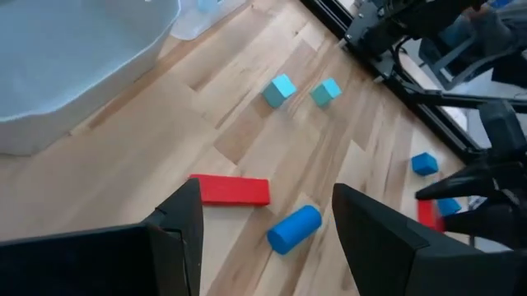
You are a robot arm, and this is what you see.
Edge to edge, the blue block @ [281, 89] spans 0.029 m.
Measured along its longest side, the blue block @ [281, 89] is about 0.044 m.
The red block @ [226, 190] lies at roughly 0.279 m from the camera.
